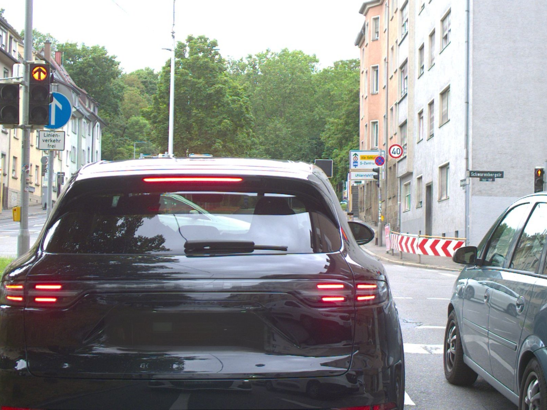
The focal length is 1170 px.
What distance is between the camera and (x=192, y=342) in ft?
15.9

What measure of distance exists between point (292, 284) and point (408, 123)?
4966 cm

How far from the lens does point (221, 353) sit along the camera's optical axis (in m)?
4.92

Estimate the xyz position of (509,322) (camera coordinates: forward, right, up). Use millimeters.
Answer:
(7567, 1519, -749)

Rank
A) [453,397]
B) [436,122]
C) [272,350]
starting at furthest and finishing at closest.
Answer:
[436,122], [453,397], [272,350]

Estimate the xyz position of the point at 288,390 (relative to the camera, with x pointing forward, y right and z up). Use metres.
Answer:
(4.77, 0.06, -0.75)

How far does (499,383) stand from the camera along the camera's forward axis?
7921 millimetres

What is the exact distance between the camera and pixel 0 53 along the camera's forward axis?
7819 centimetres

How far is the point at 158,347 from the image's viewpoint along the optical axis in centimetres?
484

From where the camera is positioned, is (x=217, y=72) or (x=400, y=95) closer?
(x=400, y=95)

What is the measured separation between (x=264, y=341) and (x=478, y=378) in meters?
4.57

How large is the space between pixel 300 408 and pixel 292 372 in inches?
5.9

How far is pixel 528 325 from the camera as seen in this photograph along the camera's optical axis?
23.1ft

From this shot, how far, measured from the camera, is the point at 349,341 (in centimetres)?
496

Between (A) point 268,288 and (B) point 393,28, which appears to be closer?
(A) point 268,288

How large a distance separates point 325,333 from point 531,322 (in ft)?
8.46

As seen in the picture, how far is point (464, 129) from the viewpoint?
3974cm

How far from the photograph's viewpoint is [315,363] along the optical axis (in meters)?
4.93

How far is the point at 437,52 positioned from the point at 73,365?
42.9 metres

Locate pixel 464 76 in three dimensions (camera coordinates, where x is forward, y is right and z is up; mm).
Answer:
(40078, 6510, 4350)

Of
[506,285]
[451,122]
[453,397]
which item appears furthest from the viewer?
[451,122]

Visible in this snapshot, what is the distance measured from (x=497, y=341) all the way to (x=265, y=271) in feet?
11.1

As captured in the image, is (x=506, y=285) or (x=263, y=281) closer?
(x=263, y=281)
